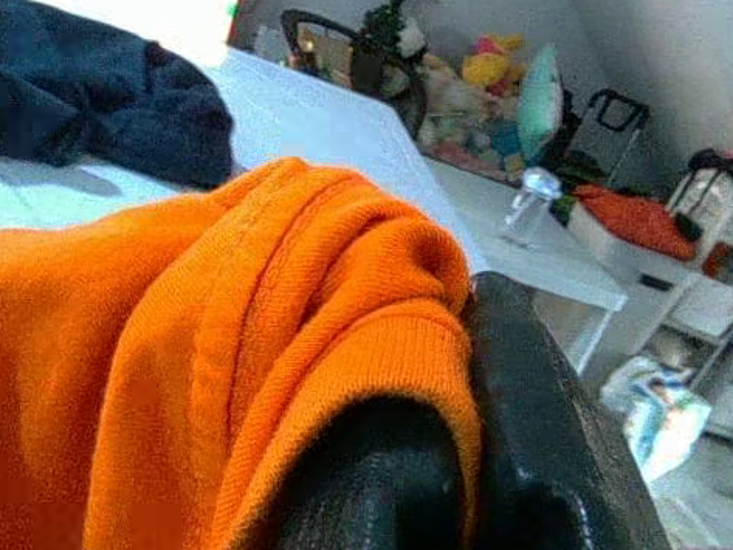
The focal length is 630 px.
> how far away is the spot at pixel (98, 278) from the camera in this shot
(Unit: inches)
3.6
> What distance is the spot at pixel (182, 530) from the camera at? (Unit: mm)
79
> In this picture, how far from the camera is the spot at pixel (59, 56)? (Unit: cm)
42.7
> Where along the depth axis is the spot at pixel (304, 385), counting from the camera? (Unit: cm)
6.3
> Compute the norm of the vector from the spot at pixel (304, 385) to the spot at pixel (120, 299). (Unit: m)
0.041
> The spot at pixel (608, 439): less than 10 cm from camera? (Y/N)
Y
